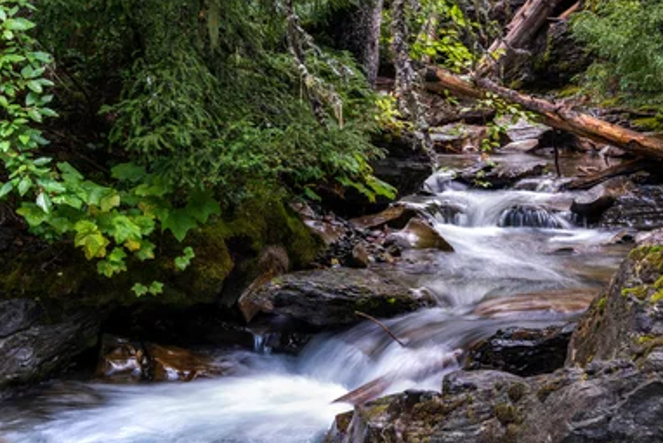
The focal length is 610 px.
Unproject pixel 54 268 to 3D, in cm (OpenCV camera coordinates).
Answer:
(-240, 41, 505)

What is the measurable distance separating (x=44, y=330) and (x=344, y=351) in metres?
2.74

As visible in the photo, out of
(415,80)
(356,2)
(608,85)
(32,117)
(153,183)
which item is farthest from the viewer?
(608,85)

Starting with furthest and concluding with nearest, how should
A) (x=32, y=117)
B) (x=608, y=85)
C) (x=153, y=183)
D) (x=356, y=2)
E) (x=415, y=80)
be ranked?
1. (x=608, y=85)
2. (x=356, y=2)
3. (x=415, y=80)
4. (x=153, y=183)
5. (x=32, y=117)

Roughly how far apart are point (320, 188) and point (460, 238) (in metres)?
2.87

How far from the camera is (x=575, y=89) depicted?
17050mm

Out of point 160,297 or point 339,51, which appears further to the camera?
point 339,51

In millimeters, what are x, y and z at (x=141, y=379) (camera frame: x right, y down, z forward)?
(-1738, 1442, 5409)

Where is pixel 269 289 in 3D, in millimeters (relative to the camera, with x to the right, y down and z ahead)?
(-602, 652, 5820)

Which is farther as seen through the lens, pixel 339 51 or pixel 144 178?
pixel 339 51

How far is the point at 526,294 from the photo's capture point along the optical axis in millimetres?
6709

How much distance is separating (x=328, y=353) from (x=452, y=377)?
2.34 m

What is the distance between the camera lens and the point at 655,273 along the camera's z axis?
3.52 meters

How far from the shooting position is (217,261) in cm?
564

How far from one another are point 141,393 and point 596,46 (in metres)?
7.96

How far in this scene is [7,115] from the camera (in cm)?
434

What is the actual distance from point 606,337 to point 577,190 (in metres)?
8.21

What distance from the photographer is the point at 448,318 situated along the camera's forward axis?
6.04 metres

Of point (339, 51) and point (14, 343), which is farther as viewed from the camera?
point (339, 51)

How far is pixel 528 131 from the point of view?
17.4 meters

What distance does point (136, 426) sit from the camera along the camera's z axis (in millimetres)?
4665

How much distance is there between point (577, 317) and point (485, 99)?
5541 millimetres

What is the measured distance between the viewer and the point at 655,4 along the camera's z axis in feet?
28.0
